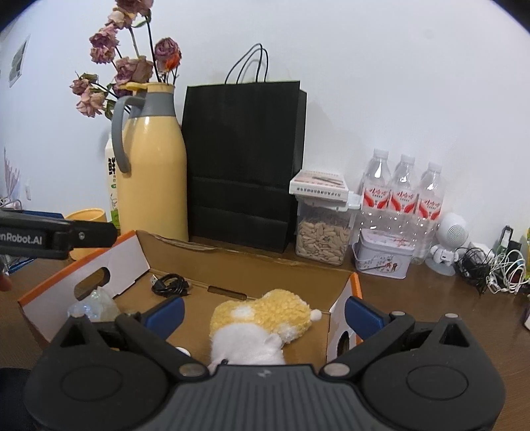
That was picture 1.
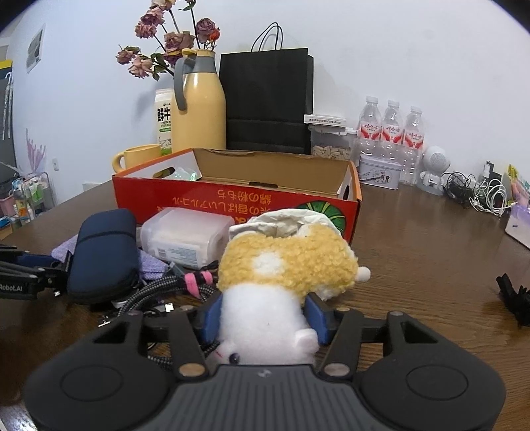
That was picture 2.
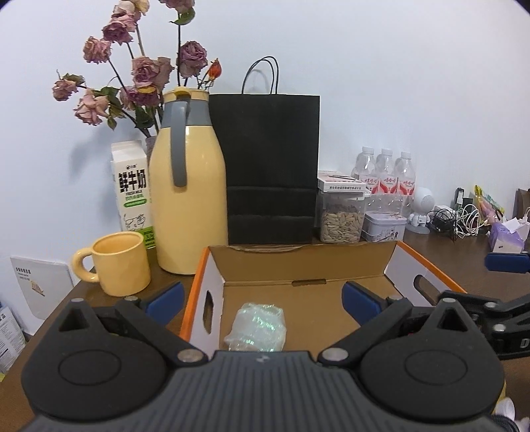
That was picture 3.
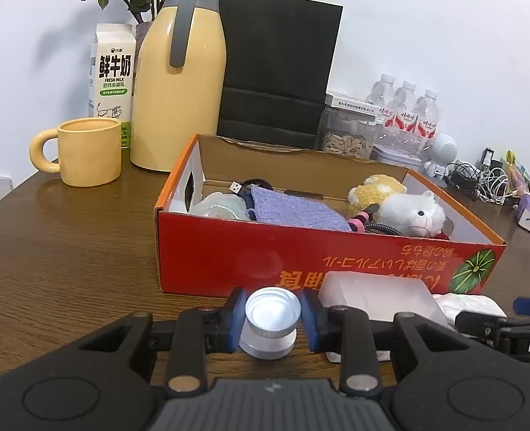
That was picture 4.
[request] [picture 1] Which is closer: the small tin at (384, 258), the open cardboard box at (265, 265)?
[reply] the open cardboard box
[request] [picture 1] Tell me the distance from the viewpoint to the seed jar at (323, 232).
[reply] 433 millimeters
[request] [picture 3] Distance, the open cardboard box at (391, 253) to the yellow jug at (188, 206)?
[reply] 352 millimeters
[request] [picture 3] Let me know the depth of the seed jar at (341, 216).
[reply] 531 millimeters
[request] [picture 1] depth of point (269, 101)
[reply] 392 millimeters
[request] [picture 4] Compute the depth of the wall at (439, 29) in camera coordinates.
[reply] 565 millimeters
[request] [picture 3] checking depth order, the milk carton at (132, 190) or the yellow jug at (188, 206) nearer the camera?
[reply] the yellow jug
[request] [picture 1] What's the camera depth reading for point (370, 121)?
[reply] 450 millimeters
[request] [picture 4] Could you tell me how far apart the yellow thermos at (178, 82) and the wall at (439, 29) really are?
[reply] 652 millimeters
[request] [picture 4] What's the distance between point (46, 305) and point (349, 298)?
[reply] 218 millimeters
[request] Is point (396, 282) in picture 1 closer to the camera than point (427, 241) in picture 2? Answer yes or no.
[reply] no
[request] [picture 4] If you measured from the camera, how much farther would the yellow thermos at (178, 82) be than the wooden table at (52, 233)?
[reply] 122 millimeters
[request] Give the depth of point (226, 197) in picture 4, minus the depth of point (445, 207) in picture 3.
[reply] -381 millimeters
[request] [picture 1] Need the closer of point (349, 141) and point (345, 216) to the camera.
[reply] point (345, 216)
